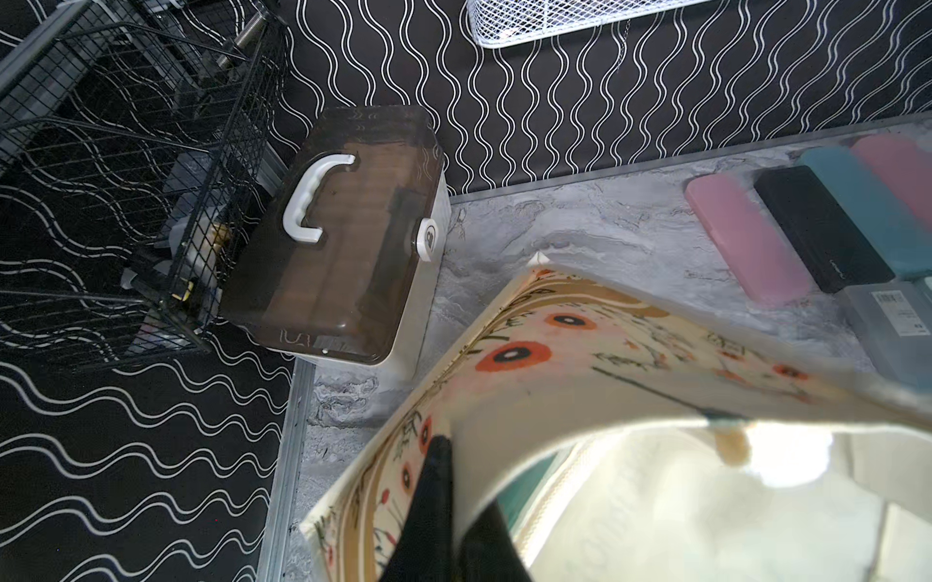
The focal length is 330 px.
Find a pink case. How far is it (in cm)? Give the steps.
Pixel: (768, 269)
Endpoints: (707, 175), (789, 301)
Apparent size = √((789 − 707)² + (301 − 175)²) = 150 px
Actual size ≈ 22.5 cm
Distance = focal length × actual size ÷ apparent size = 330 × 22.5 ÷ 150 = 49.5 cm
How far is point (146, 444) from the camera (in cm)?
33.0
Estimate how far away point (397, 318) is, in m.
0.39
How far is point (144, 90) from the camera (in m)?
0.36
